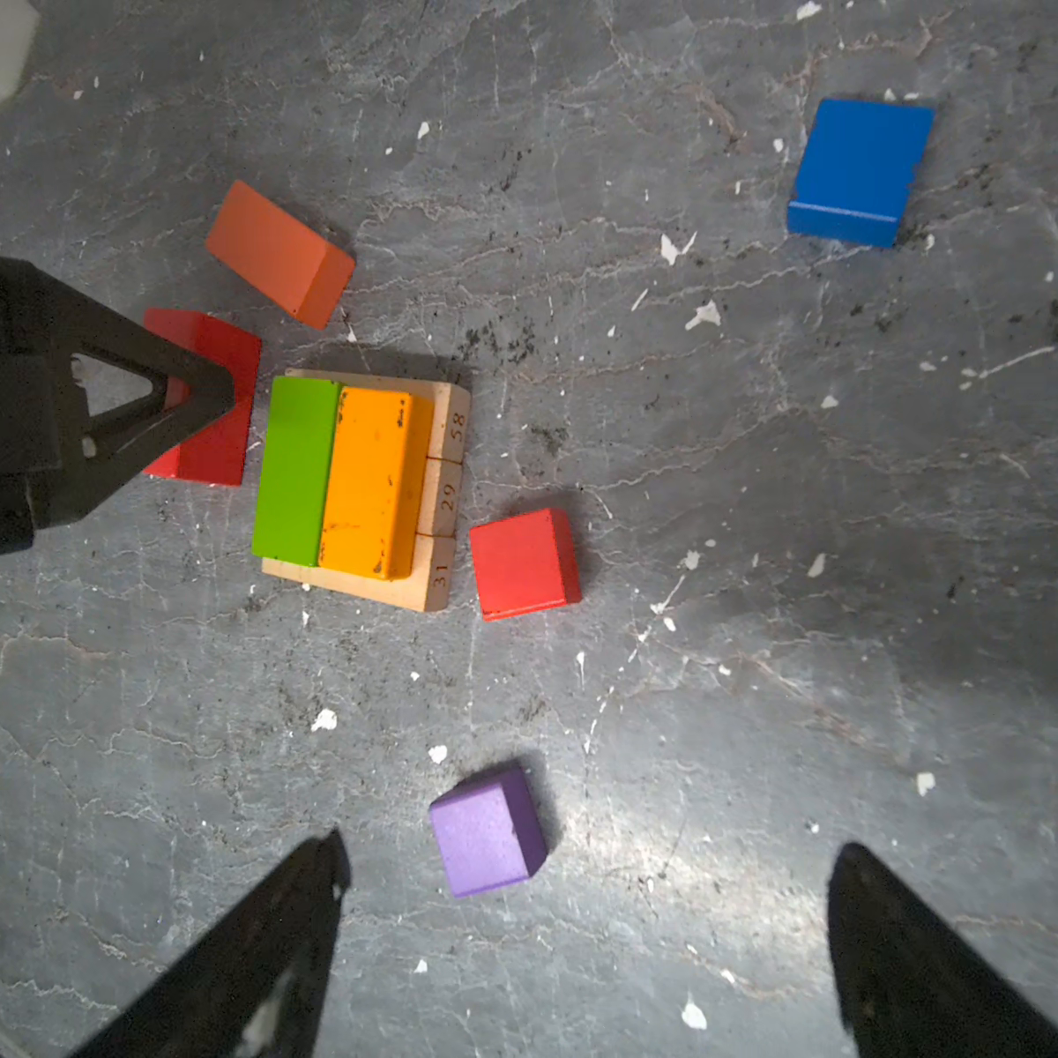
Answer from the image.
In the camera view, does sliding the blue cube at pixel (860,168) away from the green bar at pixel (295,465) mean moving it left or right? right
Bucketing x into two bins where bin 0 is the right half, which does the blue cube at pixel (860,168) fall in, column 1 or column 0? column 0
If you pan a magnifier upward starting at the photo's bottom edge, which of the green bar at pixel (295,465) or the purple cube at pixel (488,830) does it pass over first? the purple cube
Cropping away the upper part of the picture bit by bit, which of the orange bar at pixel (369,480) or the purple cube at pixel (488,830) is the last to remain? the purple cube
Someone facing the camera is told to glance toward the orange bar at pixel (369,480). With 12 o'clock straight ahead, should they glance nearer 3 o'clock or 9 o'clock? 3 o'clock
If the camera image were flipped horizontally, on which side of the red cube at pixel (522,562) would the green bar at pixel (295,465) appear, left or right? right
